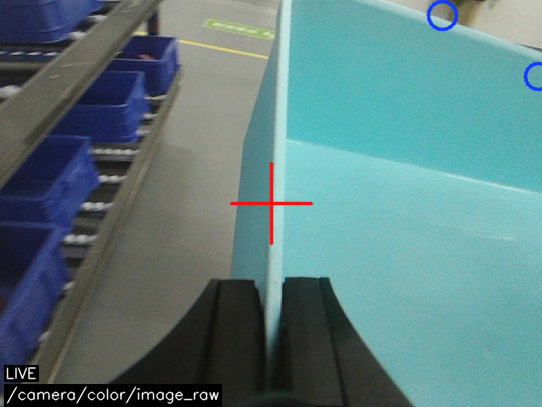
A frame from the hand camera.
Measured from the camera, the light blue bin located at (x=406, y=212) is 26 centimetres away.
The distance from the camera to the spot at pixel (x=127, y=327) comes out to 127 centimetres.
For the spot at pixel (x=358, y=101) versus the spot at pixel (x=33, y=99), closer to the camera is the spot at pixel (x=358, y=101).
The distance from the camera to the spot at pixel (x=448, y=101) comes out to 25 centimetres.
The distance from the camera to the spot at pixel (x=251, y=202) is 20 centimetres.
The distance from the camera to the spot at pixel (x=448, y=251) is 26 centimetres.
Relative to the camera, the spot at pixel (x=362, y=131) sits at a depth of 26 centimetres.
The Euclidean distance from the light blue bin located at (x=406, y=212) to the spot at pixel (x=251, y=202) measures 11 centimetres.
